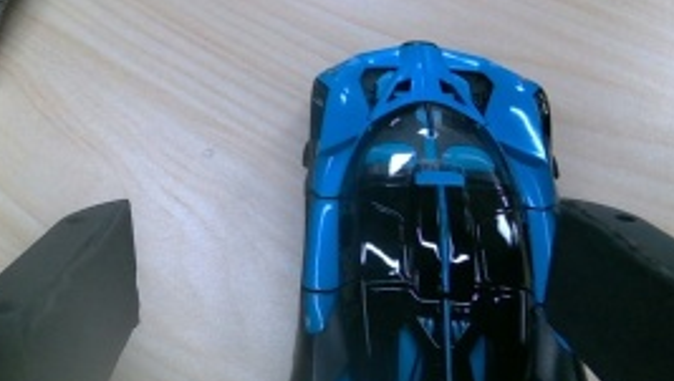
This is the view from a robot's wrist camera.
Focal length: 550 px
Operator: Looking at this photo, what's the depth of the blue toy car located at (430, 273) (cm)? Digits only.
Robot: 12.2
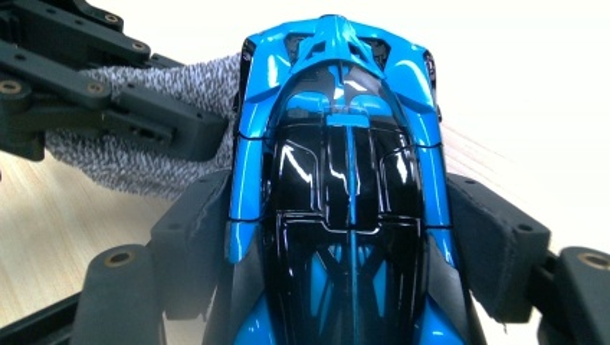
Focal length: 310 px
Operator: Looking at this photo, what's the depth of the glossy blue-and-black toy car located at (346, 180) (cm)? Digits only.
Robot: 7.5
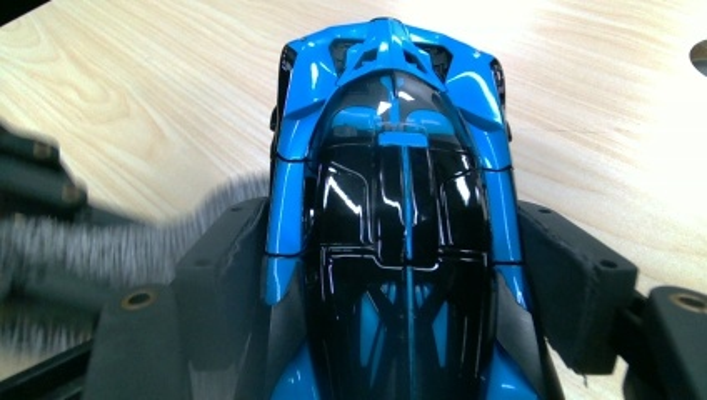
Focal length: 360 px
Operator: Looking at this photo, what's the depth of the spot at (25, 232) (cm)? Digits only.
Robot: 12.1
